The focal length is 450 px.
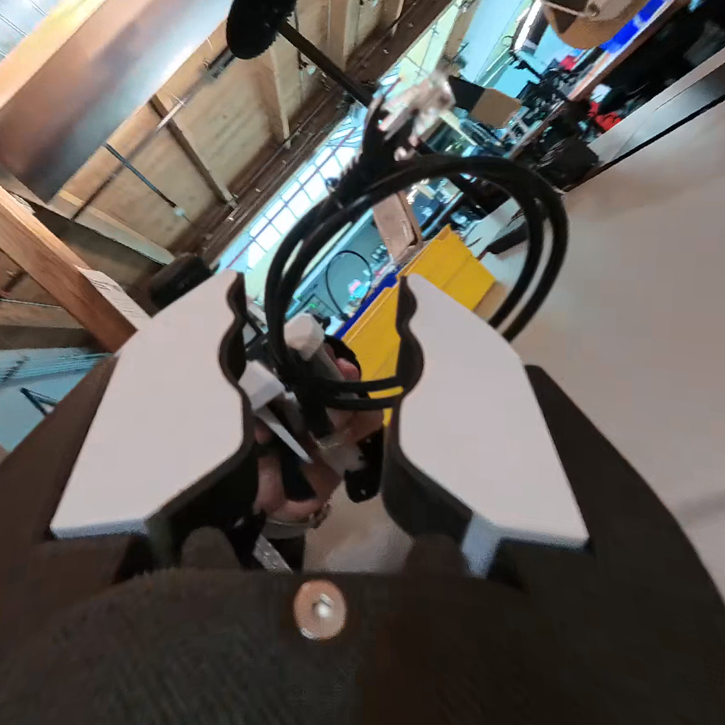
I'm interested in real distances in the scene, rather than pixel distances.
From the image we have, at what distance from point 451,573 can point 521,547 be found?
12 mm

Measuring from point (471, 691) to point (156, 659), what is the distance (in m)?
0.032

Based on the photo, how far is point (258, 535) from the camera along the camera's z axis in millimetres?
325

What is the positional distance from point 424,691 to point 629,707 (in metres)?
0.020

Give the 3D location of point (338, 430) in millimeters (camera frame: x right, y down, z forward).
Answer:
(-17, 38, 275)

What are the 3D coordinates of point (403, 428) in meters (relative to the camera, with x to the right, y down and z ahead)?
(0.006, 0.011, 0.081)

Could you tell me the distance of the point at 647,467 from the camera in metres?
0.197

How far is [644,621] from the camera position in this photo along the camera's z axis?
6.2 centimetres

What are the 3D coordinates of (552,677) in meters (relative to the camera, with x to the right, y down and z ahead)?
(0.019, 0.031, 0.053)

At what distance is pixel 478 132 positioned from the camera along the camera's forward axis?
151.28 inches

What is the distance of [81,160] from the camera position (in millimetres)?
2095

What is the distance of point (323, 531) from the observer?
47.6cm

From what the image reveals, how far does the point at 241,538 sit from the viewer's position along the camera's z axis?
31.4 centimetres

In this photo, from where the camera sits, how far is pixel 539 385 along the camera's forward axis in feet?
0.306

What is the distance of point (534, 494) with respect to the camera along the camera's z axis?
74 mm
